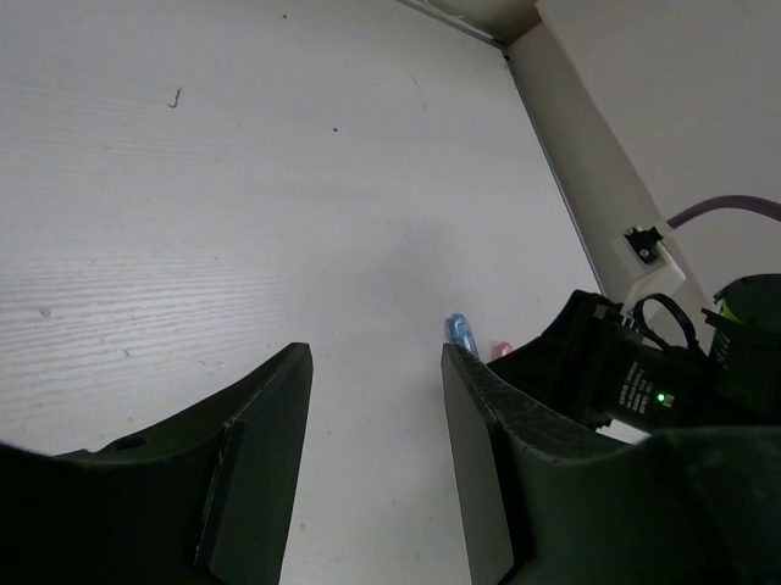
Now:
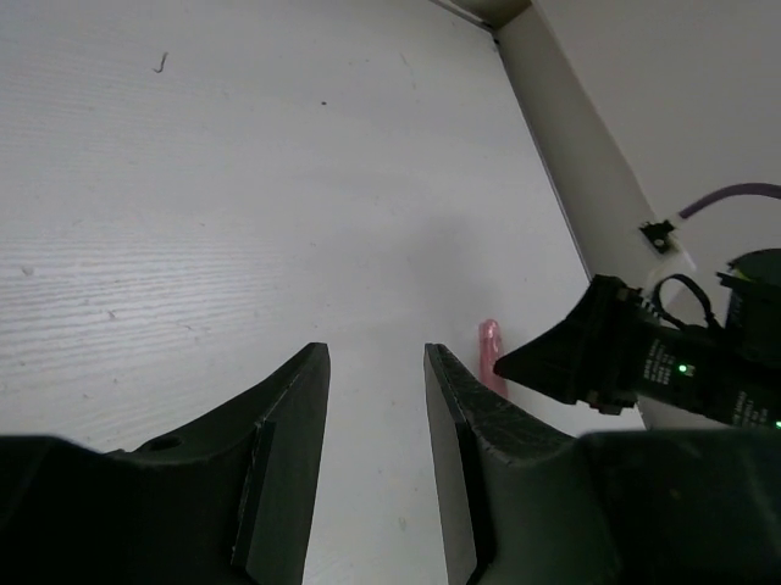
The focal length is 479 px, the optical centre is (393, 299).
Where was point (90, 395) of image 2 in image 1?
[106, 434]
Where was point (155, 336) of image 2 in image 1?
[169, 373]
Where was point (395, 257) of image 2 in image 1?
[407, 282]
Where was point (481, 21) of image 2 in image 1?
[491, 38]
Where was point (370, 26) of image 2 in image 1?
[380, 48]
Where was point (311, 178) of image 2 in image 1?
[323, 206]
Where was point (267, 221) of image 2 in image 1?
[279, 251]
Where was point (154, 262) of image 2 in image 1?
[168, 298]
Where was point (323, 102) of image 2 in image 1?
[335, 129]
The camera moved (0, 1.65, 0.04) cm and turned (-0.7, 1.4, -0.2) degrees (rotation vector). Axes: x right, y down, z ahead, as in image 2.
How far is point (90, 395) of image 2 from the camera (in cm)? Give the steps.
Match in image 1: (106, 434)
Lens distortion: small
Corrected for the turn = (106, 434) rotated by (0.7, -1.4, 0.2) degrees = (90, 429)
Shift in y = 429 - 395 = 34 px
Pixels from centre = 429 - 299 = 130 px
Depth = (focal length * move down - pixels from centre * move ahead) / shift = (479 * 1.65 - 130 * 0.04) / 34 = (790.35 - 5.2) / 34 = 785.15 / 34 = 23.1 cm
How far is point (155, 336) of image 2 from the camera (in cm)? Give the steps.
Match in image 1: (169, 373)
Lens distortion: small
Corrected for the turn = (169, 373) rotated by (0.7, -1.4, 0.2) degrees = (155, 367)
Shift in y = 367 - 336 = 31 px
Pixels from centre = 367 - 299 = 68 px
Depth = (focal length * move down - pixels from centre * move ahead) / shift = (479 * 1.65 - 68 * 0.04) / 31 = (790.35 - 2.72) / 31 = 787.63 / 31 = 25.4 cm
